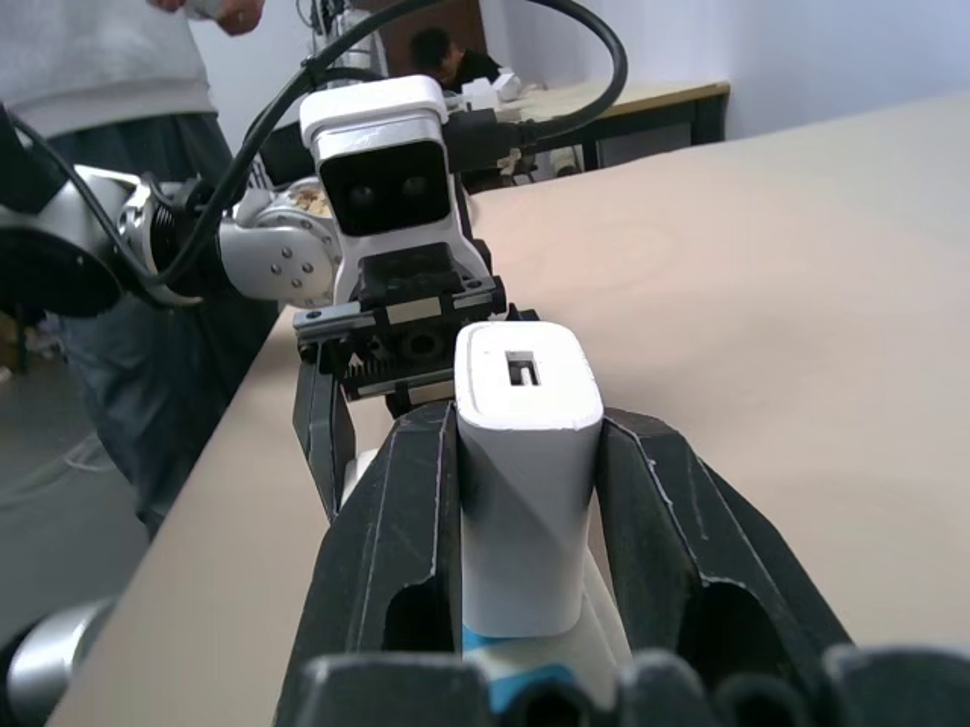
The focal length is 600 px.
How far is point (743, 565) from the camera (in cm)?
6.2
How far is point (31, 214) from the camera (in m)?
0.293
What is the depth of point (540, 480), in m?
0.090
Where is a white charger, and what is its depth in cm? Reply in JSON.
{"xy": [526, 394], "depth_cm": 9.0}
